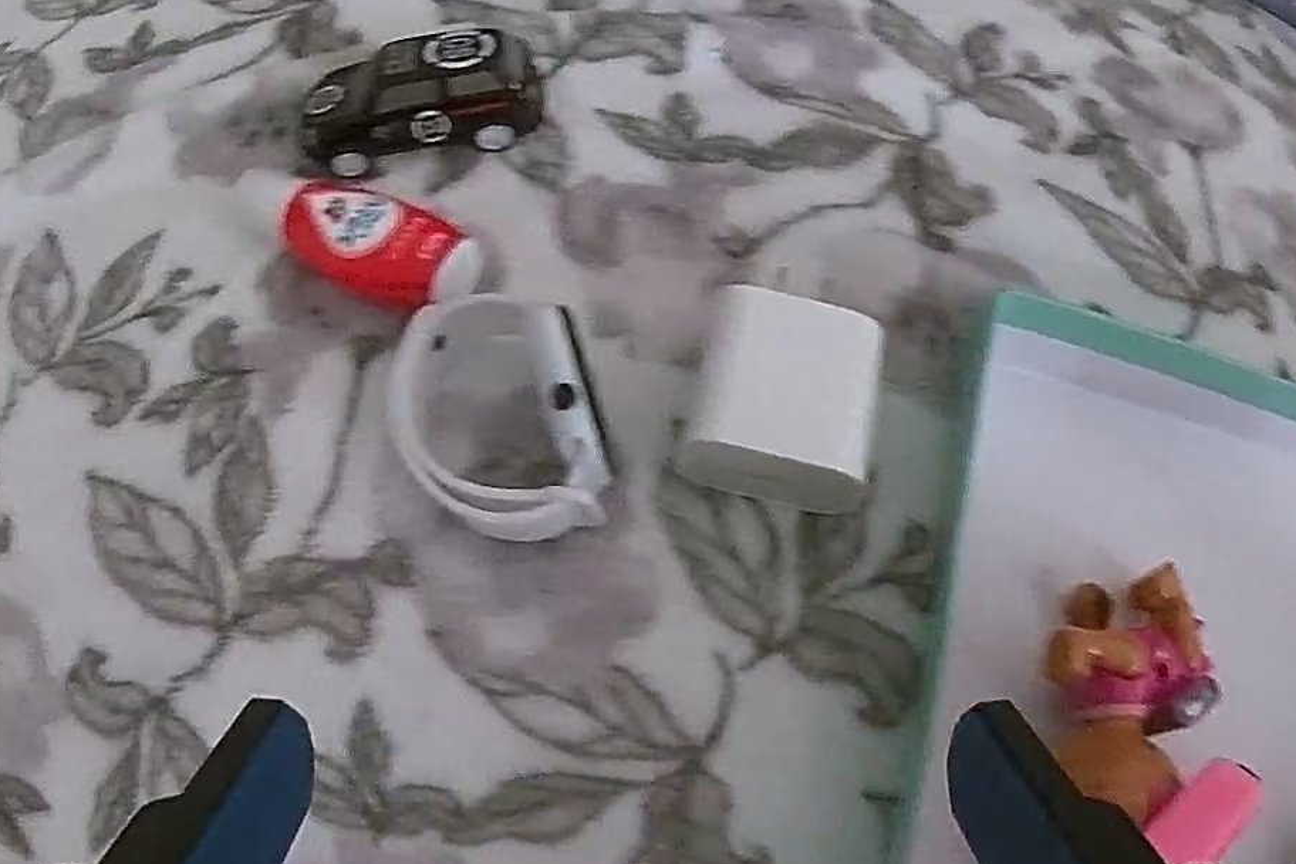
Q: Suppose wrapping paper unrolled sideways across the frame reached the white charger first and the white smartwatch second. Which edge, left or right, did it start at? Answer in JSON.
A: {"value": "right"}
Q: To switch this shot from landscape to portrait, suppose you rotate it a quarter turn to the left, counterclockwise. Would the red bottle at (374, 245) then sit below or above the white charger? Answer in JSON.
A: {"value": "below"}
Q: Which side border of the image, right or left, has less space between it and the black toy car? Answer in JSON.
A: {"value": "left"}
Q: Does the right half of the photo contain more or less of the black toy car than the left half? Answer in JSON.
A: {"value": "less"}
